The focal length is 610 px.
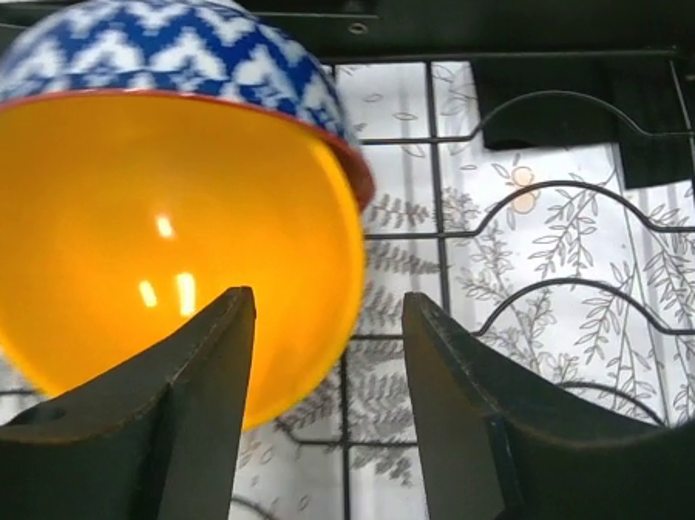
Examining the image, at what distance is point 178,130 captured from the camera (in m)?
0.160

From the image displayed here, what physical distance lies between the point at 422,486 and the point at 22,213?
0.164 meters

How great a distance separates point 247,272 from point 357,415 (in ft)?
0.256

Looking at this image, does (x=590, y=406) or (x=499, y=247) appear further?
(x=499, y=247)

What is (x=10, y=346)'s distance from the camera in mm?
165

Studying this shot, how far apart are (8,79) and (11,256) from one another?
5.5 cm

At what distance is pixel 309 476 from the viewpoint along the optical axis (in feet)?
0.748

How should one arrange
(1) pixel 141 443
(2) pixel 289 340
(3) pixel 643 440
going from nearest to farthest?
(3) pixel 643 440 < (1) pixel 141 443 < (2) pixel 289 340

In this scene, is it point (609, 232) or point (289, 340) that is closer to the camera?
point (289, 340)

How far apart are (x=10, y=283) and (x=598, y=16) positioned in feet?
0.661

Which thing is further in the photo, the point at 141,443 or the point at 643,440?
the point at 141,443

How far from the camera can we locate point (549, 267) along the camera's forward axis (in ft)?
0.773

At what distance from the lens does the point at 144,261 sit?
0.187m

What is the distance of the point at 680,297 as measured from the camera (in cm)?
23.2

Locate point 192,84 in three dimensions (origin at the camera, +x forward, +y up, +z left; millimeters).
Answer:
(126, 37, 33)

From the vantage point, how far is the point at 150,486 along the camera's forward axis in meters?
0.070

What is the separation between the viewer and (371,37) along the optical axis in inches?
8.17

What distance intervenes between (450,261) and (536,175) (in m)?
0.049

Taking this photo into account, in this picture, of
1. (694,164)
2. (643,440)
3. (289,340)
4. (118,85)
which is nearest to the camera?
(643,440)

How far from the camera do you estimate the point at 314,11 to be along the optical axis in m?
0.191

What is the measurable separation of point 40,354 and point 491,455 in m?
0.146

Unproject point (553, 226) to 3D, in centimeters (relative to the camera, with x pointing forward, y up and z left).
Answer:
(23.8, 1.3, -8.0)

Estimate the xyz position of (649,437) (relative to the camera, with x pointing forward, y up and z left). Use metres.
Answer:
(0.041, -0.012, -0.020)
